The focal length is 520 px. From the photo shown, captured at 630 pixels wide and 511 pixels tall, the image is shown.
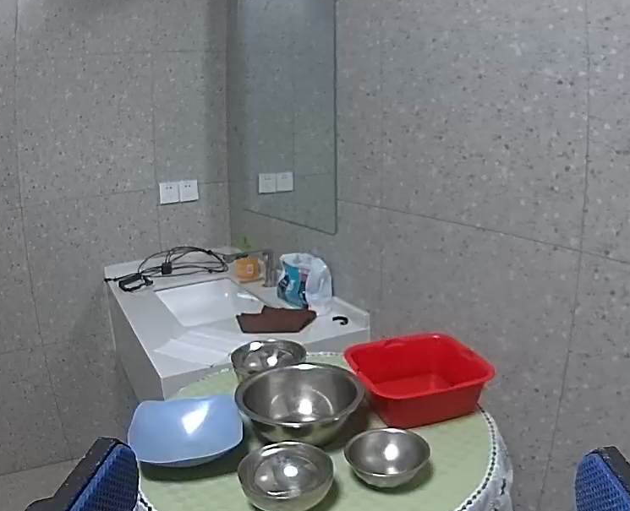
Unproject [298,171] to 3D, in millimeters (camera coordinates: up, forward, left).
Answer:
(282, 1744, 56)

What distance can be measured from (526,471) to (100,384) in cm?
188.8

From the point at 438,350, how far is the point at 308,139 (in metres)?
0.909

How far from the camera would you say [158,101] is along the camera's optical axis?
6.930 ft

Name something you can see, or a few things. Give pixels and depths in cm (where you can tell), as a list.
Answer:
- plastic bag [307,281]: 158.8 cm
- light blue dish [186,429]: 74.3 cm
- white sink counter [227,311]
- red square basin [419,378]
- large bowl [300,404]: 84.7 cm
- brown cloth [275,321]: 151.1 cm

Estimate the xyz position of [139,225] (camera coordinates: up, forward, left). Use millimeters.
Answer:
(136, 2180, 762)

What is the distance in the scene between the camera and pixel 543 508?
96.4cm

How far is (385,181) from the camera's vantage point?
1333mm

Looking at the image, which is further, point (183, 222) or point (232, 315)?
point (183, 222)

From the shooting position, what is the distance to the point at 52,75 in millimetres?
1861

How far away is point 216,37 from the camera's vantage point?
2.172 m

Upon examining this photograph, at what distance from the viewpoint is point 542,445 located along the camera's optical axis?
37.75 inches

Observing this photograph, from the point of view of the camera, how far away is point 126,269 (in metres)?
2.142

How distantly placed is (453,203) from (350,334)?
50.7cm

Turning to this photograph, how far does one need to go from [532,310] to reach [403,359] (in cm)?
27.5

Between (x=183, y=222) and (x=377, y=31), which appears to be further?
(x=183, y=222)

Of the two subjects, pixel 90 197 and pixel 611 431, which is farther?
pixel 90 197

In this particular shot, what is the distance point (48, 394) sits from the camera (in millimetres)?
2080
